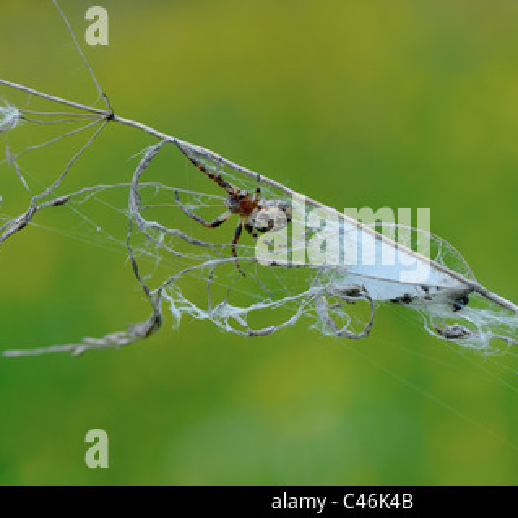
Can you tell how far the spider @ column 244, row 208 is from the camera? -> 7.5 in.
Before I do anything, I need to know how wide the spider @ column 244, row 208 is. -> 0.6 in.
